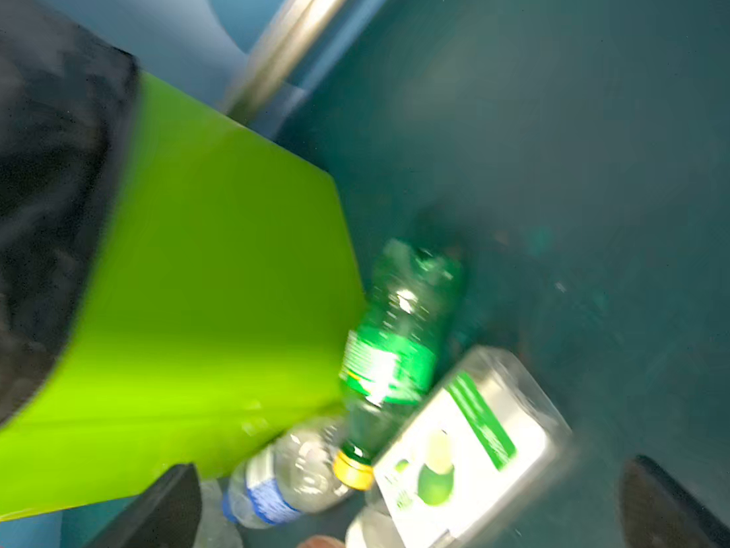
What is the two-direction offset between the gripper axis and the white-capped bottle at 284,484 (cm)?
8 cm to the left / 21 cm down
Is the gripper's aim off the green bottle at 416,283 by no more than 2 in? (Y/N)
N
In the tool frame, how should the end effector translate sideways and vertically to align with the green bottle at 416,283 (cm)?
2 cm to the right / 7 cm down
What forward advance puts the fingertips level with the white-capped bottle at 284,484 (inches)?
6 in
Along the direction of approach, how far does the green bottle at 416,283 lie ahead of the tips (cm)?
19 cm
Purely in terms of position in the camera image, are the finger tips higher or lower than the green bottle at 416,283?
lower
